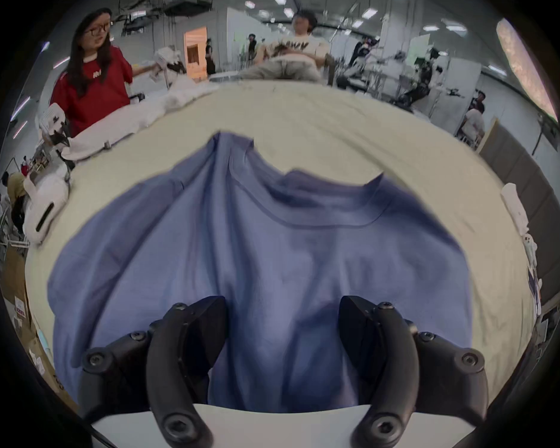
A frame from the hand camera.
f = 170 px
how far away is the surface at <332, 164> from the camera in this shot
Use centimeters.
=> 19.3 cm
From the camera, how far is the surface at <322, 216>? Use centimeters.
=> 16.9 cm
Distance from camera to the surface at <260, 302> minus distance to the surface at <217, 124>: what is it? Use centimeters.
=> -15.1 cm
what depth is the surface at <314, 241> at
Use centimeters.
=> 15.4 cm
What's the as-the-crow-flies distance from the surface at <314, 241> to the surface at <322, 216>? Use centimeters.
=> 3.1 cm
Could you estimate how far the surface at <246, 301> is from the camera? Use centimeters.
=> 11.7 cm
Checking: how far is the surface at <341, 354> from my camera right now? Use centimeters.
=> 9.6 cm
